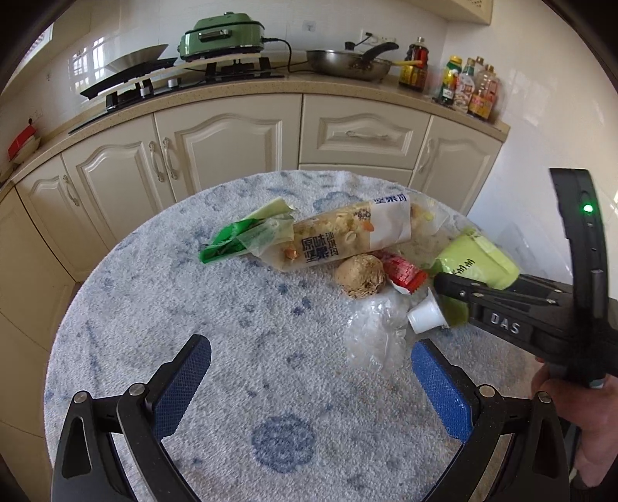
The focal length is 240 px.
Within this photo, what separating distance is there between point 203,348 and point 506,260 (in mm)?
223

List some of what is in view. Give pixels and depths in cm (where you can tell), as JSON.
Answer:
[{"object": "frying pan", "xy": [347, 64]}, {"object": "crumpled clear plastic bag", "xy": [370, 336]}, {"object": "long nut-bar wrapper", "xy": [347, 235], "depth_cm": 16.0}, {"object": "green electric cooker", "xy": [224, 34]}, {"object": "small white spout cap", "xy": [425, 320], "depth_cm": 13.9}, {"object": "red wrapper", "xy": [401, 274], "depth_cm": 15.7}]

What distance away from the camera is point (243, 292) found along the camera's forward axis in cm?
17.3

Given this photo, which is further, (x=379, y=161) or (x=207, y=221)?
(x=379, y=161)

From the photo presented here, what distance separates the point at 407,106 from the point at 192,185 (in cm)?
65.8

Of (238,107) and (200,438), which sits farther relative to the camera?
(238,107)

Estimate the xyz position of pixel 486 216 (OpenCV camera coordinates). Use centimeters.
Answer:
(74.7, -22.6, 79.3)

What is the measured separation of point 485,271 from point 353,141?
1.883 feet

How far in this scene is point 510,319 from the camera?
0.332 ft

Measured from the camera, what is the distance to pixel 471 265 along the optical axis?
6.34 inches

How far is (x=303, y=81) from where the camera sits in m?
0.444

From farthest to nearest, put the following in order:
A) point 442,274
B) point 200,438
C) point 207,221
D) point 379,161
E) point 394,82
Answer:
point 394,82 > point 379,161 > point 207,221 > point 442,274 > point 200,438

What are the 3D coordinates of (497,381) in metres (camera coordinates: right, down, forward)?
(0.151, 0.090, 0.134)

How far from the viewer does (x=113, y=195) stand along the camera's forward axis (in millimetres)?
547

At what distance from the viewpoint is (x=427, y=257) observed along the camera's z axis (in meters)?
0.210

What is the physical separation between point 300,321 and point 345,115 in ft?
1.912

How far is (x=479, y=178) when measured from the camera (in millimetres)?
747

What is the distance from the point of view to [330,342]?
0.154 m
